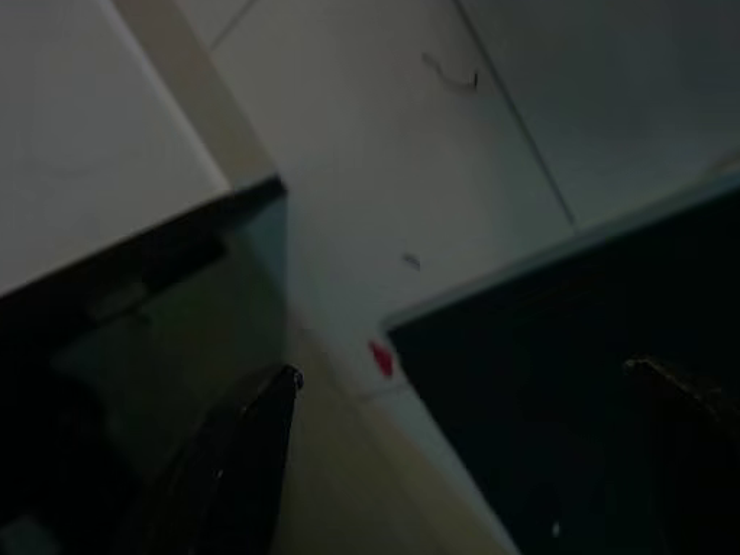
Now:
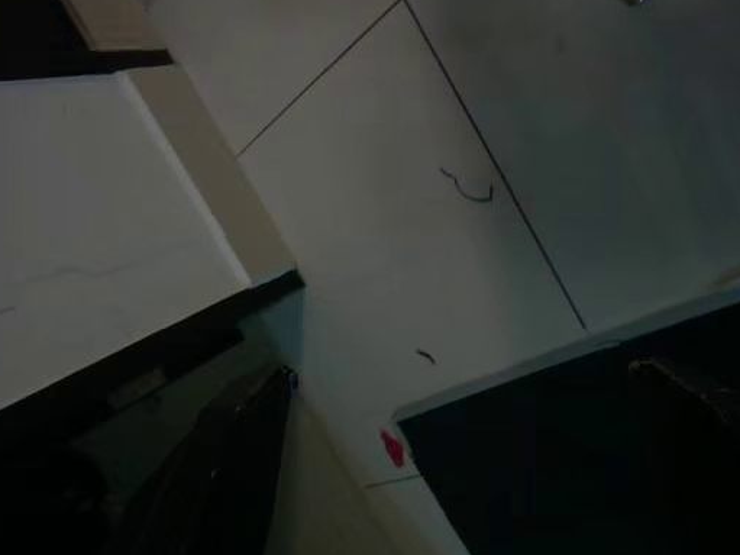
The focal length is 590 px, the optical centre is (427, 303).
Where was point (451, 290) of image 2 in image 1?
[436, 190]
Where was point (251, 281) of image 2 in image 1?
[229, 185]
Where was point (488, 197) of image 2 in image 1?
[473, 85]
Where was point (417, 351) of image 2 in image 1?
[403, 257]
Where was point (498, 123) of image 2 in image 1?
[483, 1]
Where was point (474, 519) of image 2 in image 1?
[463, 425]
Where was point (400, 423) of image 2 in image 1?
[389, 333]
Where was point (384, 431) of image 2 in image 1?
[372, 340]
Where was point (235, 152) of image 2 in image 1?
[206, 46]
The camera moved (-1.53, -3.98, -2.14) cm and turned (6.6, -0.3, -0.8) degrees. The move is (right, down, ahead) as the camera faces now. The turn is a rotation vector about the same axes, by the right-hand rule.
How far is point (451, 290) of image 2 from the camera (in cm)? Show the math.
Same point in image 1: (436, 190)
Lens distortion: small
Without the rotation = (436, 190) rotated by (-6.6, 0.3, 0.8) degrees = (440, 259)
Shift in y = 259 - 290 = -31 px
Pixels from centre = 259 - 303 = -44 px
Depth = (focal length * move down - pixels from centre * move ahead) / shift = (590 * (-3.98) - (-44) * (-2.14)) / (-31) = (-2348.2 - 94.16) / (-31) = -2442.36 / (-31) = 78.8 cm
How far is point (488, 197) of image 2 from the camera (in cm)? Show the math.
Same point in image 1: (473, 85)
Lens distortion: small
Without the rotation = (473, 85) rotated by (-6.6, 0.3, 0.8) degrees = (477, 160)
Shift in y = 160 - 197 = -37 px
Pixels from centre = 160 - 303 = -143 px
Depth = (focal length * move down - pixels from centre * move ahead) / shift = (590 * (-3.98) - (-143) * (-2.14)) / (-37) = (-2348.2 - 306.02) / (-37) = -2654.22 / (-37) = 71.7 cm
